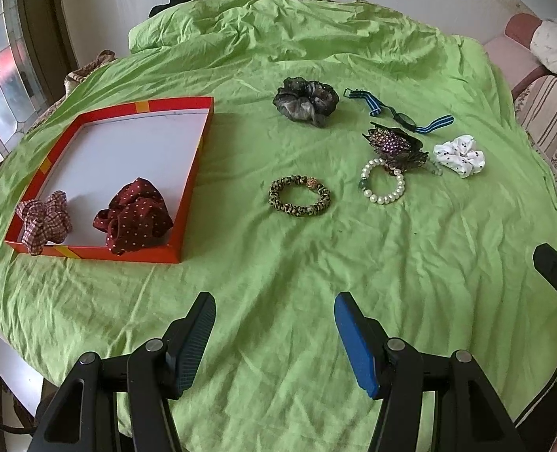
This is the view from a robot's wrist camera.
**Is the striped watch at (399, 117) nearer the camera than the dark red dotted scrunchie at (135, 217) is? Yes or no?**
no

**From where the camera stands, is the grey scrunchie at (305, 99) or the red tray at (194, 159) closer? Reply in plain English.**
Pretty sure it's the red tray.

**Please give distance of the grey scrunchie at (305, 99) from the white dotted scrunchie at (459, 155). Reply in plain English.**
Looks like 262 millimeters.

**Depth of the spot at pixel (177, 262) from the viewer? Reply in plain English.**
It's roughly 199 millimeters from the lens.

